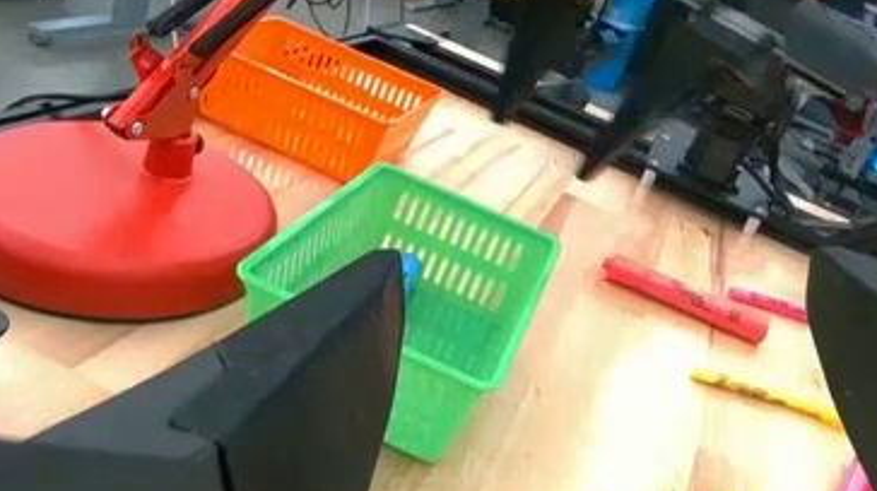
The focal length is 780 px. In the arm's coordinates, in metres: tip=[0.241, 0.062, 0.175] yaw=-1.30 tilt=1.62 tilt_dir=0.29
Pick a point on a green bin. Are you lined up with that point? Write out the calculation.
Green bin: at (485, 253)
Spot straight below the gripper: below the picture
Gap right in the picture ≈ 0.008 m
Gap up in the picture ≈ 0.304 m
Picture right, in the arm's axes = (cos(yaw), sin(yaw)) = (cos(-1.30), sin(-1.30)) = (0.267, -0.964)
Picture up, in the arm's axes = (-sin(yaw), cos(yaw)) = (0.964, 0.267)
Move = gap right × picture right + gap up × picture up = 0.008 × (0.267, -0.964) + 0.304 × (0.964, 0.267) = (0.295, 0.073) m
Goal = tip + move = (0.241, 0.062) + (0.295, 0.073) = (0.536, 0.135) m
Distance to move = √(0.295² + 0.073²) = 0.304 m
Lined up (within 0.02 m)? 0.304 ≥ 0.02, so no
